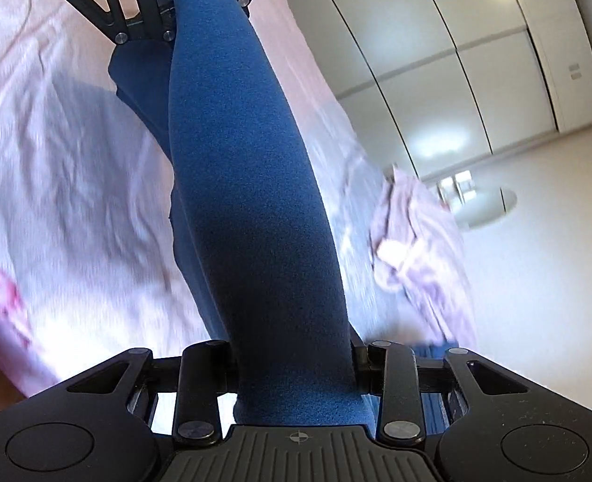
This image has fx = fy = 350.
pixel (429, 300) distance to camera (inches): 38.2
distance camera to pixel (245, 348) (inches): 3.9
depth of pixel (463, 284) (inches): 41.4
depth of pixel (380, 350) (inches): 4.0
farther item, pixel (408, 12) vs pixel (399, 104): pixel (399, 104)
